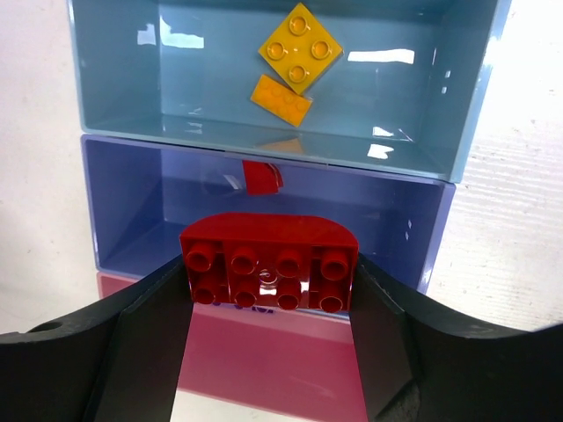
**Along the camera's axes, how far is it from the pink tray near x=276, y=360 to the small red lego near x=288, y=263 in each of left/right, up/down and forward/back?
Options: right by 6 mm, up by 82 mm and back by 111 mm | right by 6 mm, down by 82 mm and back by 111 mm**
right by 6 mm, up by 82 mm and back by 111 mm

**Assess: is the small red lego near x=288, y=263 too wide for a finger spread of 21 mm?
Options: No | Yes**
Yes

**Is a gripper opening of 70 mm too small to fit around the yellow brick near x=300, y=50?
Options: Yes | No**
No

